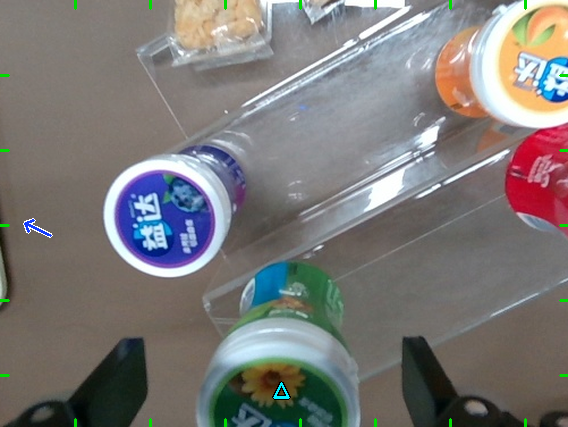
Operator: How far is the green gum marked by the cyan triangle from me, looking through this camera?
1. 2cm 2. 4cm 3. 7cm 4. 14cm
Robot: 4.
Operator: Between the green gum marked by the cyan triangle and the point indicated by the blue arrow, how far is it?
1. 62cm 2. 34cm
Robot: 2.
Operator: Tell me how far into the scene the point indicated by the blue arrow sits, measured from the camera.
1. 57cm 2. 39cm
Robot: 2.
